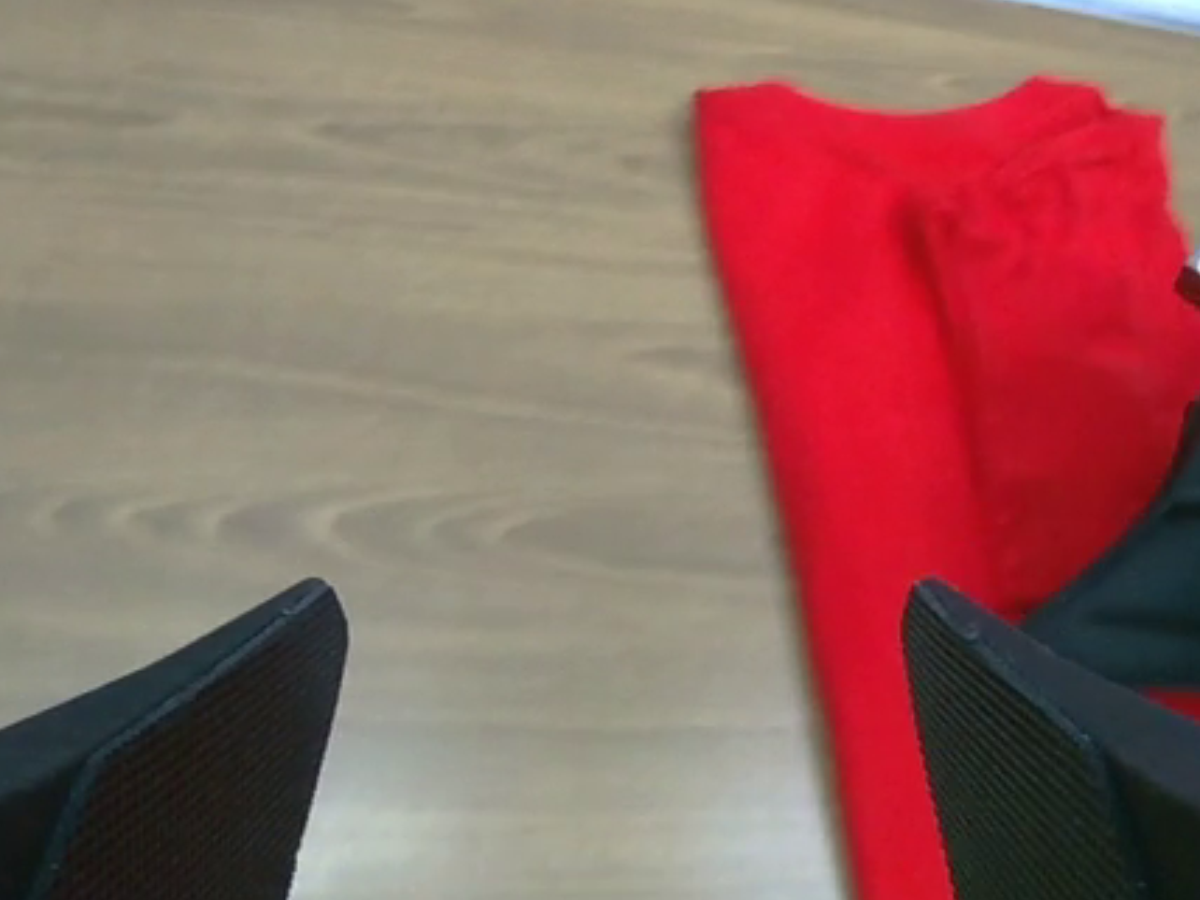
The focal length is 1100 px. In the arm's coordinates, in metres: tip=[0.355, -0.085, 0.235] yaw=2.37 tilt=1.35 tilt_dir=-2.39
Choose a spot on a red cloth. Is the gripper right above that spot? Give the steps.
Red cloth: at (977, 357)
Spot straight below the gripper: (485, 844)
Gap right in the picture: about 0.181 m
Gap up in the picture: about 0.191 m
Picture right, in the arm's axes = (cos(yaw), sin(yaw)) = (cos(2.37), sin(2.37)) = (-0.717, 0.697)
Picture up, in the arm's axes = (-sin(yaw), cos(yaw)) = (-0.697, -0.717)
Move = gap right * picture right + gap up * picture up = 0.181 * (-0.717, 0.697) + 0.191 * (-0.697, -0.717) = (-0.263, -0.011) m
Goal = tip + move = (0.355, -0.085) + (-0.263, -0.011) = (0.092, -0.096) m
Length of the move = sqrt((-0.263)^2 + (-0.011)^2) = 0.263 m
Lined up (within 0.02 m)? 0.263 >= 0.02, so no
